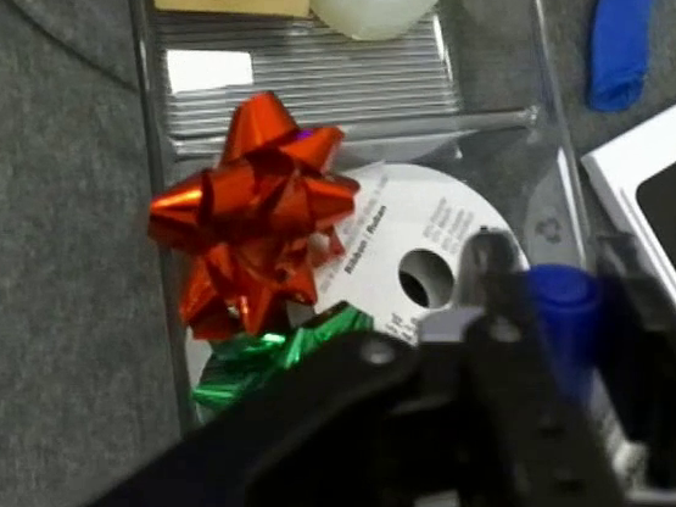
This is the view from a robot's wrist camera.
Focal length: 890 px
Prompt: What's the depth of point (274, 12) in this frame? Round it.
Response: 29 cm

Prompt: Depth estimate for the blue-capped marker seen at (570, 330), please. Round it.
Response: 15 cm

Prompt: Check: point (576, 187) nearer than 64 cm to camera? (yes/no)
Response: yes

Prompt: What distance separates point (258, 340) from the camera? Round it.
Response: 25 cm

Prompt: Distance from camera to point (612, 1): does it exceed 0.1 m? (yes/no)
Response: yes

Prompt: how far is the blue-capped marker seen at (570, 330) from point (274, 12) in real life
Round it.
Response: 18 cm

